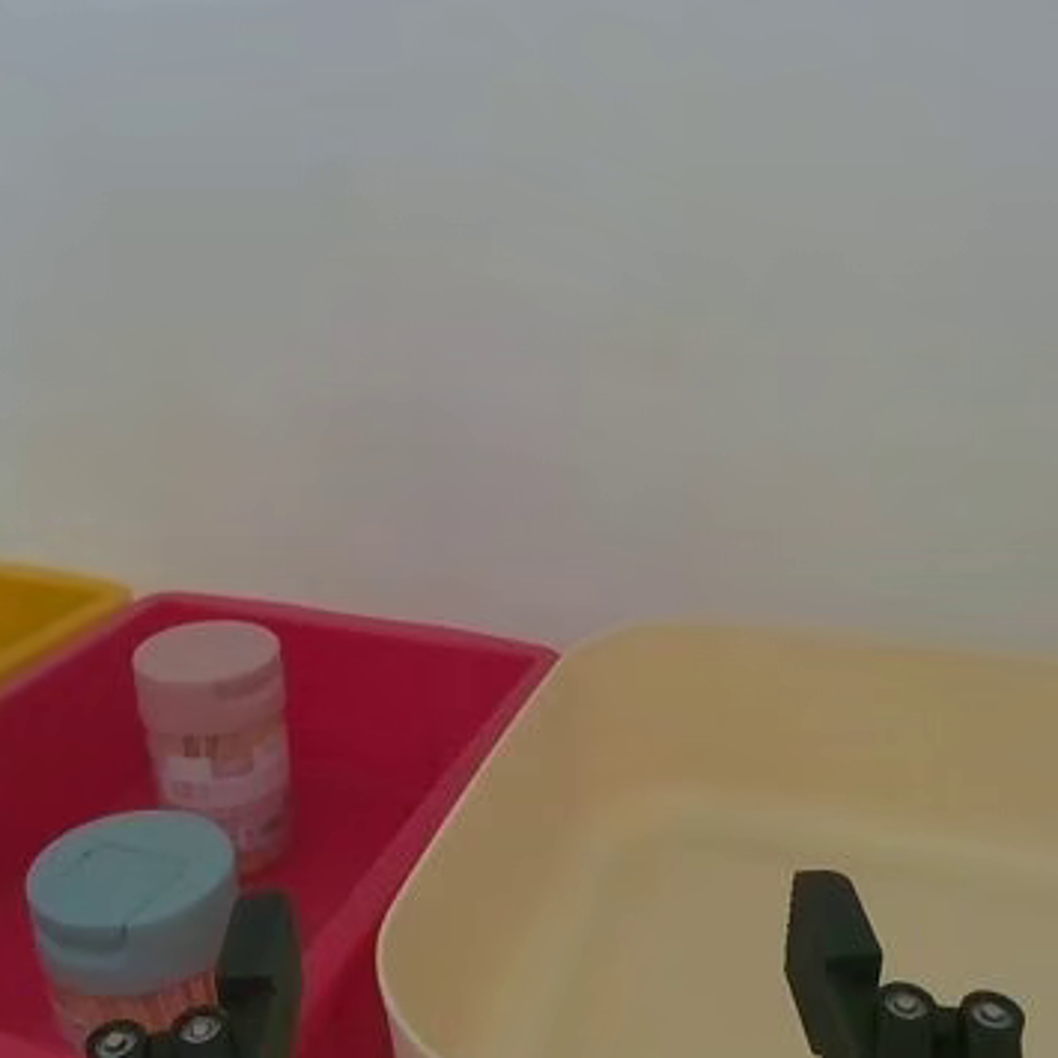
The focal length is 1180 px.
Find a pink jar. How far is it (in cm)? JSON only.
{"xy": [210, 678], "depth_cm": 38.4}
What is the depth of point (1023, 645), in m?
0.459
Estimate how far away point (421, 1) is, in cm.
42.8
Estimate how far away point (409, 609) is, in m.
0.548
